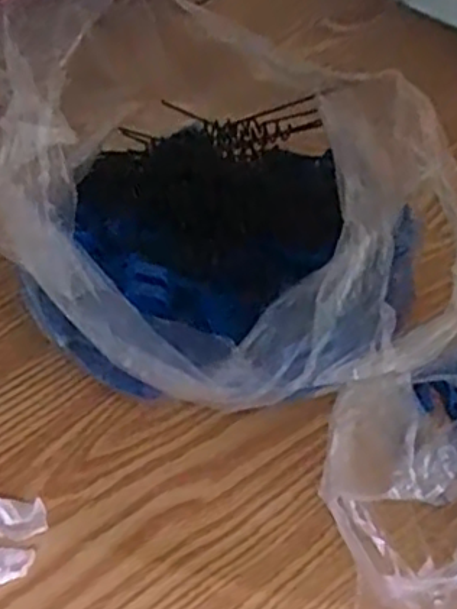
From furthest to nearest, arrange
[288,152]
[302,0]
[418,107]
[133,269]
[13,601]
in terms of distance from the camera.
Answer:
[302,0] > [288,152] > [133,269] > [418,107] > [13,601]

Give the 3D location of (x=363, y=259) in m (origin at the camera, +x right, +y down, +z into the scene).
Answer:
(0.067, -0.022, 0.414)

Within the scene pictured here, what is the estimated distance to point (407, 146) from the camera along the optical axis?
432 mm

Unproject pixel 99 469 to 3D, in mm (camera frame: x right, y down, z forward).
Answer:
(-74, 93, 451)

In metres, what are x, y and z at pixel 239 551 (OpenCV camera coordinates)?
(0.006, 0.133, 0.426)

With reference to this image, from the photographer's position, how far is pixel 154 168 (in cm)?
55.3

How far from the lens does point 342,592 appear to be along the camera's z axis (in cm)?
41.8

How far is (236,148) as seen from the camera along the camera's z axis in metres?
0.549

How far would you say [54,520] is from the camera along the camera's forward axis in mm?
429

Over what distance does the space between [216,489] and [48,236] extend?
166 millimetres

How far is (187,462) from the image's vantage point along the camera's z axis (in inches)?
17.97

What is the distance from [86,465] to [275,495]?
10.8 cm

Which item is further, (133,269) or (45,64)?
(133,269)

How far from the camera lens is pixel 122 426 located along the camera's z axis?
467mm

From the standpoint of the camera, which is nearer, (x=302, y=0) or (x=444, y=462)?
(x=444, y=462)

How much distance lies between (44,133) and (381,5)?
433 mm

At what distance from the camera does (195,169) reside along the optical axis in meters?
0.549

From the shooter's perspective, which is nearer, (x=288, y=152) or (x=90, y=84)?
(x=90, y=84)

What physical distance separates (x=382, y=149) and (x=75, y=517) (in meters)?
0.254

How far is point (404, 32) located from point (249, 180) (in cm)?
24.8

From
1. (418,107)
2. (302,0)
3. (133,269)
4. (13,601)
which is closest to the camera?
(13,601)

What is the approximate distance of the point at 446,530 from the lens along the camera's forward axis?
0.440 m

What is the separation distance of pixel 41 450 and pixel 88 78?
0.700ft
